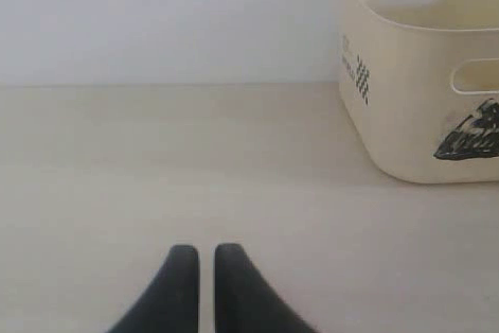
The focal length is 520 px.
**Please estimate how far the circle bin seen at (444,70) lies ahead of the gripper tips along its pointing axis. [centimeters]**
28.0 centimeters

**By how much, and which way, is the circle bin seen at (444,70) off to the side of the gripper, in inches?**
6.7 inches to the right

